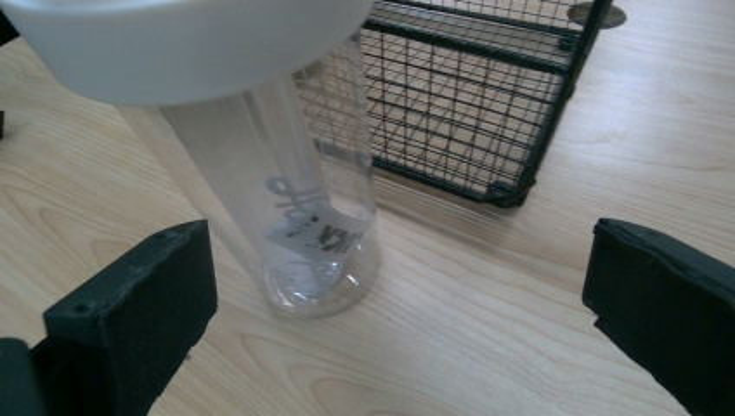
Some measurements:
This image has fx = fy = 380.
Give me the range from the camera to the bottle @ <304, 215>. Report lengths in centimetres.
12.6 cm.
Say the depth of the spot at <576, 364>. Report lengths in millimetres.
174 mm.
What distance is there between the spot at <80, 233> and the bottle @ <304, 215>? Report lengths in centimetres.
20.5 cm.
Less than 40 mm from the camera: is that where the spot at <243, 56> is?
No.
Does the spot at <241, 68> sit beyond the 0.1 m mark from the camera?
No.
